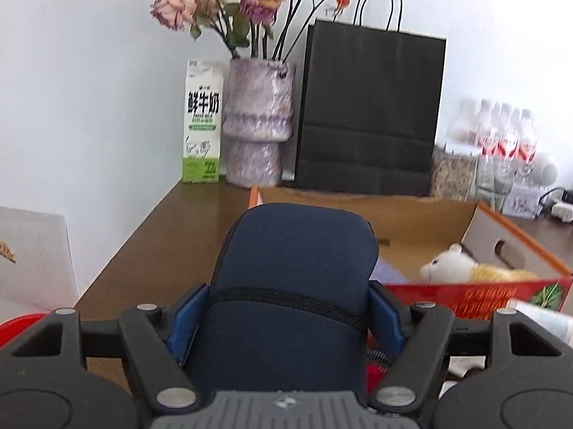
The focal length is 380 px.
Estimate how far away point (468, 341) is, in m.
0.09
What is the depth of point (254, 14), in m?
0.53
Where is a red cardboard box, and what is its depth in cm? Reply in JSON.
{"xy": [516, 245], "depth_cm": 39.7}
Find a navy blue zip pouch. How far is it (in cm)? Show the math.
Position in the image: (291, 257)
Edges: (202, 297), (369, 313)
Apparent size = sqrt((369 - 202)**2 + (313 - 297)**2) = 168 px
Actual size ~ 6.1 cm
Distance from the camera = focal length * actual size / apparent size = 380 * 6.1 / 168 = 13.8 cm
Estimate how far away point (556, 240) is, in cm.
57.4
